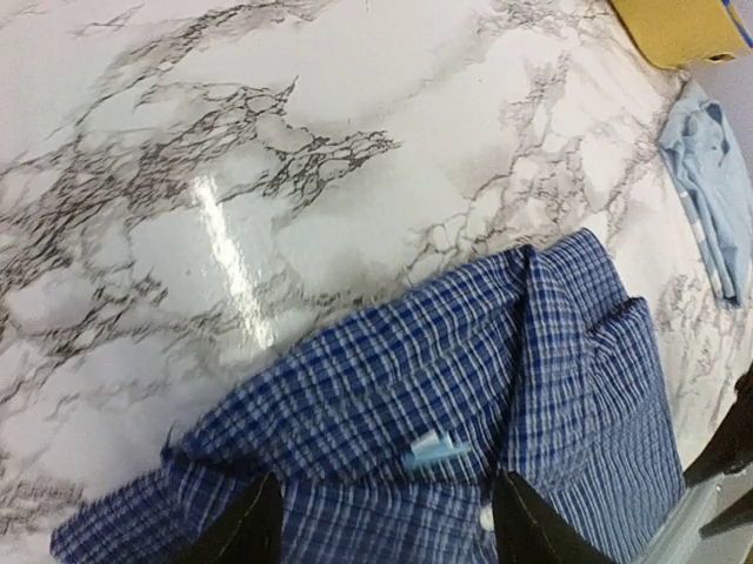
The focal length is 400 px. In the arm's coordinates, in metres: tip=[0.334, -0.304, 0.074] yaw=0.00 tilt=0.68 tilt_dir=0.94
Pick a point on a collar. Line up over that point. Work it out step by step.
Collar: at (471, 388)
Where the gripper would land: (343, 459)
Offset right in the picture ≈ 0.050 m
Offset up in the picture ≈ 0.021 m
Picture right, in the arm's axes = (cos(yaw), sin(yaw)) = (cos(0.00), sin(0.00)) = (1.000, 0.000)
Picture up, in the arm's axes = (-sin(yaw), cos(yaw)) = (0.000, 1.000)
Move = offset right × picture right + offset up × picture up = 0.050 × (1.000, 0.000) + 0.021 × (0.000, 1.000) = (0.050, 0.021) m
Target = tip + move = (0.334, -0.304) + (0.050, 0.021) = (0.384, -0.283) m
Distance to move = √(0.050² + 0.021²) = 0.054 m
Lined up before the move (within 0.02 m)? 0.054 ≥ 0.02, so no
